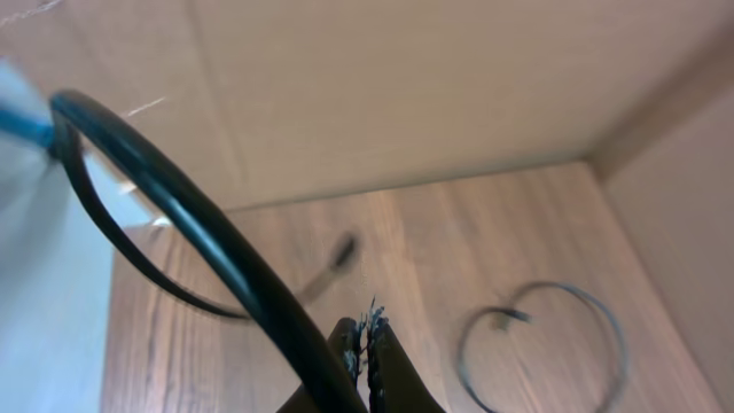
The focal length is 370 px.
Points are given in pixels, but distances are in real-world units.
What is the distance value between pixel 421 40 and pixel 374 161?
20.9cm

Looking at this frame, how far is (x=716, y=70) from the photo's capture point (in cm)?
48.4

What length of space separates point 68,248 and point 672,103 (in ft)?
2.791

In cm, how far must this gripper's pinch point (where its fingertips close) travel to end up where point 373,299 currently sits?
45.6

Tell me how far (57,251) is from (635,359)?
792 mm

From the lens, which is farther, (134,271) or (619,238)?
(619,238)

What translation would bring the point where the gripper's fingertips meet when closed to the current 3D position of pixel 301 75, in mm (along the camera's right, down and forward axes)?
(-70, -173, 297)

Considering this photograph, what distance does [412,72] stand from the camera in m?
0.423

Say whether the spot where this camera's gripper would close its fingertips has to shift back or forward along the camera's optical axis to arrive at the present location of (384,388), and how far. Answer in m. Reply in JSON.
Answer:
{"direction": "back", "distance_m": 0.034}

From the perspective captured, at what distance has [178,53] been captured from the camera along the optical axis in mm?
341

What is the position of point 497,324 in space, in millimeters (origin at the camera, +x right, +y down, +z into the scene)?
(187, 170, 540)

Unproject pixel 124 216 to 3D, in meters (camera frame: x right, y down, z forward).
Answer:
(-0.352, 0.013, 0.533)

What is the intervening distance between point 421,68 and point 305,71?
5.14 inches

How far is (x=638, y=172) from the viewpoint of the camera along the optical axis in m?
0.601

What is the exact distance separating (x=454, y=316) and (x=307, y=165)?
30.4cm

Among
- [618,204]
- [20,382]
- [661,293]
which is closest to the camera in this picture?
[20,382]

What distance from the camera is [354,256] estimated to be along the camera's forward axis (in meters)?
0.567

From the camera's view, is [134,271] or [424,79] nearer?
[424,79]

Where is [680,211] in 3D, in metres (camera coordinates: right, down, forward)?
(0.458, 0.007, 0.541)

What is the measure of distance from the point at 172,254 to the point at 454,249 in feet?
1.391

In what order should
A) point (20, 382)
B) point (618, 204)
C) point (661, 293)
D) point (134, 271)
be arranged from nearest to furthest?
1. point (20, 382)
2. point (134, 271)
3. point (661, 293)
4. point (618, 204)

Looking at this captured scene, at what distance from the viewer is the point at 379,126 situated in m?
0.495

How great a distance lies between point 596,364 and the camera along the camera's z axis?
528mm

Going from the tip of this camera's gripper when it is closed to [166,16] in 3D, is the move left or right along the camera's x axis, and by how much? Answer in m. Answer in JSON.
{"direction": "left", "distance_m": 0.168}

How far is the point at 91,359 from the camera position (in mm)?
468

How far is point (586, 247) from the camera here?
0.611 m
